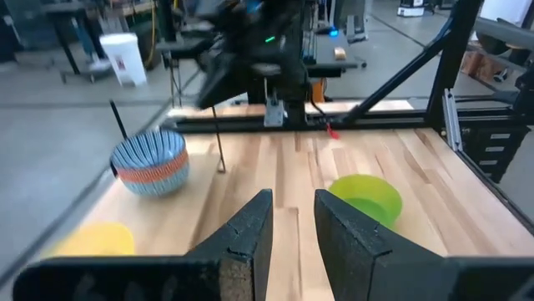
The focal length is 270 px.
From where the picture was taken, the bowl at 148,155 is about 48.3 centimetres away.
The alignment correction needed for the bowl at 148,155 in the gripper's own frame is 22.8 centimetres to the left and 11.4 centimetres down.
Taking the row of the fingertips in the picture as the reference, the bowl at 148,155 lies above it.
